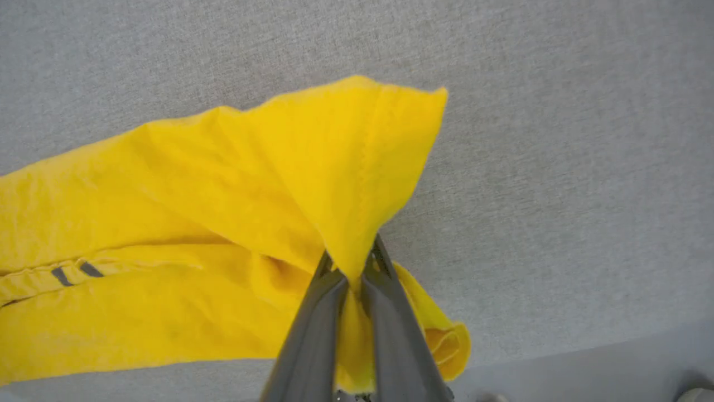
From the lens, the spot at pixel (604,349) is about 14.9 cm away.
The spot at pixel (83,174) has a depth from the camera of 14.9 cm.
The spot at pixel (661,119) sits 13.0 cm from the camera.
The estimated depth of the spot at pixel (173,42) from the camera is 15.2 cm.
